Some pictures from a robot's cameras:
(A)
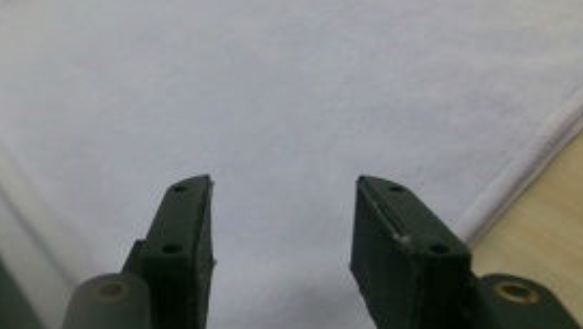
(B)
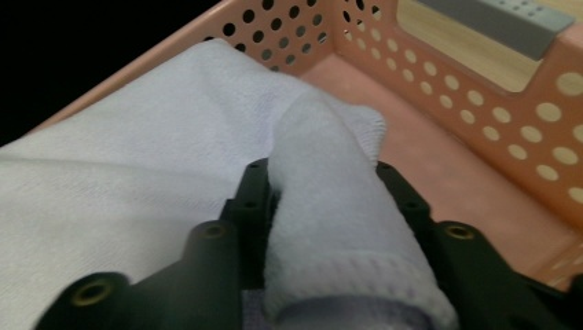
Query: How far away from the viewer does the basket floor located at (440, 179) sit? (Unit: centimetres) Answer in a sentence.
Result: The camera is 17.5 cm from the basket floor located at (440, 179).
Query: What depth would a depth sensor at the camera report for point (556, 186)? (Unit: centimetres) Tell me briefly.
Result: 14.0 cm, roughly.
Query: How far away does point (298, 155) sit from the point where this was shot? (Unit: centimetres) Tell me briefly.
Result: Roughly 9.2 cm.
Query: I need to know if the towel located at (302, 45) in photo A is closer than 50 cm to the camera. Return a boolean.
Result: true
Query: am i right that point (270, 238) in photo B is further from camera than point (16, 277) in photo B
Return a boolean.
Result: false
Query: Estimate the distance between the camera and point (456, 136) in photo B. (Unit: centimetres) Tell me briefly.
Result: 18.2 cm, roughly.
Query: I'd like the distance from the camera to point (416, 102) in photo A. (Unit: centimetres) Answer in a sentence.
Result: Its depth is about 20.3 cm.
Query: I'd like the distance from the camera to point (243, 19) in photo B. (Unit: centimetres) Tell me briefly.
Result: Depth: 19.4 cm.
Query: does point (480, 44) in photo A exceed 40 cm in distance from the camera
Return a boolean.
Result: false
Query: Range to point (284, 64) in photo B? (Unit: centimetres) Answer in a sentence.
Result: It's about 22.8 cm away.
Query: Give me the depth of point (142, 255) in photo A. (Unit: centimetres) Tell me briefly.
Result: Approximately 7.2 cm.
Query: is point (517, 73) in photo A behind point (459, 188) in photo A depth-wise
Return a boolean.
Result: true
